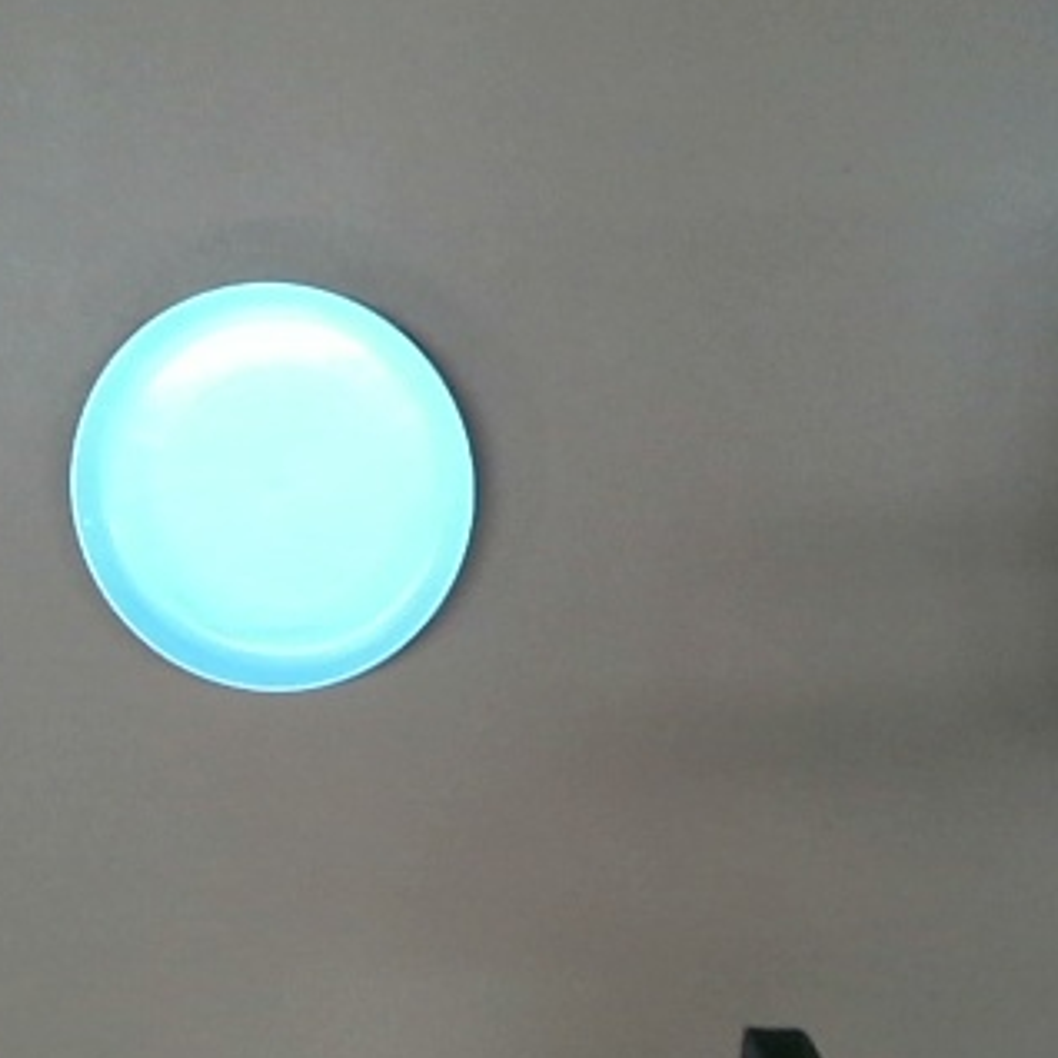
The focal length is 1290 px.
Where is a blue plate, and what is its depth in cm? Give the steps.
Position in the image: (271, 484)
Endpoints: (272, 284), (272, 690)
Size in the image = 690 - 284 = 406 px
Actual size ≈ 18.6 cm
Depth = focal length · actual size / size in the image = 1290 · 18.6 / 406 = 59.1 cm
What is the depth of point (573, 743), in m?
0.615
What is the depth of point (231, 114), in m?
0.576
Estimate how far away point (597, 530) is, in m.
0.597
